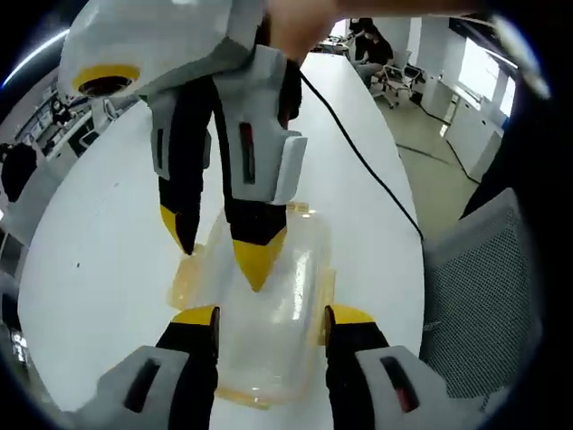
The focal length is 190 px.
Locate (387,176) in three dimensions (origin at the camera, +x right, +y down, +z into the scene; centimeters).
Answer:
(18.3, -7.1, 30.8)

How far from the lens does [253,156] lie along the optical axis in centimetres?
8.1

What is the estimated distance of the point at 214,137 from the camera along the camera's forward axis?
1.239 ft

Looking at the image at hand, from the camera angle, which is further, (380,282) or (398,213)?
(398,213)

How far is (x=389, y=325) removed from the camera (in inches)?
6.88

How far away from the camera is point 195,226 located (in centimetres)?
14.2

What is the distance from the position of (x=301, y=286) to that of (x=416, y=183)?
5.537 ft

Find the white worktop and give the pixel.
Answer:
(106, 252)

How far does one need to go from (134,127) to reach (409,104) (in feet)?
12.350

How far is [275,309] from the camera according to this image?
0.194 meters

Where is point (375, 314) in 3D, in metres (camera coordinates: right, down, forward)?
(0.104, 0.115, 0.185)

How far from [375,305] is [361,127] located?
38.7 centimetres

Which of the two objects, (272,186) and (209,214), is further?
(209,214)

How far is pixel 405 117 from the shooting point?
2113mm

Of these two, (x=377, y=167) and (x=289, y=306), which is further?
(x=377, y=167)

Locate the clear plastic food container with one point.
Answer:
(269,310)

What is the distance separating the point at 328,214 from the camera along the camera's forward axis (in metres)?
0.263

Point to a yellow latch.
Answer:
(183, 283)

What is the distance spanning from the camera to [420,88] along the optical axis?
2348mm

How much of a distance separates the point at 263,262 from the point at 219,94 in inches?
3.50
